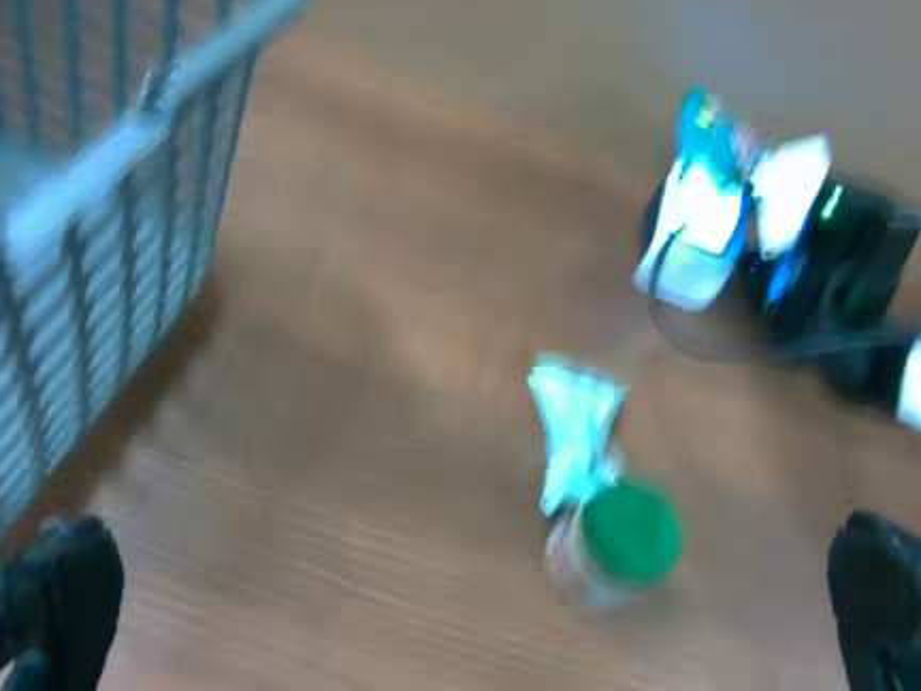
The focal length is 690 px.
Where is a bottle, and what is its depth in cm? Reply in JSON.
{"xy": [612, 549], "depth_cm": 43.5}
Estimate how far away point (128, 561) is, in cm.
42.0
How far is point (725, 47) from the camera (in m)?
0.706
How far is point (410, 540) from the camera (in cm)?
48.3
